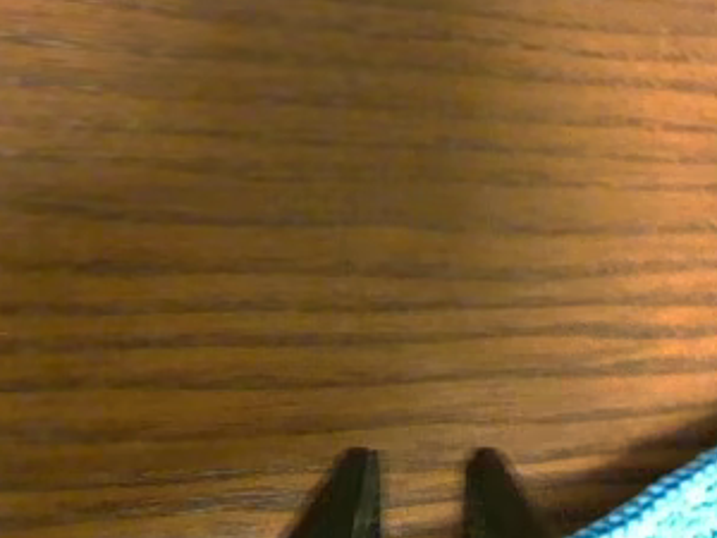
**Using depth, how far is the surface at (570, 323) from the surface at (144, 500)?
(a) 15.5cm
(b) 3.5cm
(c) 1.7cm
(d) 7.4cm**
(d)

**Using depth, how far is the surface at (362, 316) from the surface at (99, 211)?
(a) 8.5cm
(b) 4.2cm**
(b)

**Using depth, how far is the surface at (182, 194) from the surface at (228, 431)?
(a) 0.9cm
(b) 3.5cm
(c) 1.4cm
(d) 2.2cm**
(b)

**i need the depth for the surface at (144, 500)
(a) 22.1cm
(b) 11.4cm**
(b)

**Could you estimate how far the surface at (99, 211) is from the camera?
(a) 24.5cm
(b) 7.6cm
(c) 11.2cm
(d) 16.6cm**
(c)

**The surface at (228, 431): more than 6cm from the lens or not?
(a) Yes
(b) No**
(a)

